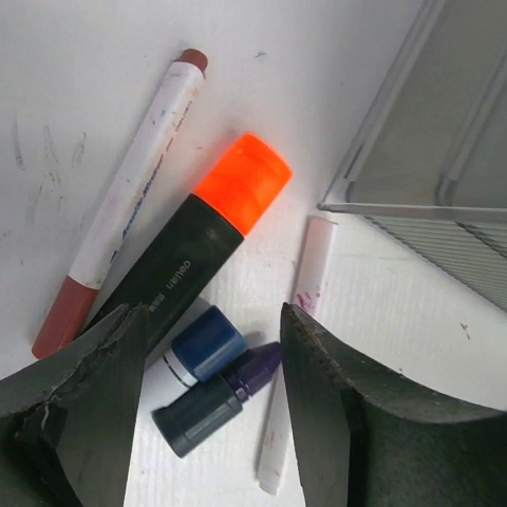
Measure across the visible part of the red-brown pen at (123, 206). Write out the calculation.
True size ≈ 1.2 cm
Edge pixels: (104, 197), (135, 213)
Size in pixels = √((135 − 104)² + (213 − 197)²) = 35 px
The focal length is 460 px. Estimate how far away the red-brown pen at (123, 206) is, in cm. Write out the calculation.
Distance = focal length × true size ÷ size in pixels = 460 × 1.2 ÷ 35 = 15.8 cm
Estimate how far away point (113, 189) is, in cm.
16.0
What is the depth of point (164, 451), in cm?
18.7
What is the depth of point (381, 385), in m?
0.082
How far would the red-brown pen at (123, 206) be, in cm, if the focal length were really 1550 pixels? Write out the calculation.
Distance = focal length × true size ÷ size in pixels = 1550 × 1.2 ÷ 35 = 53.1 cm
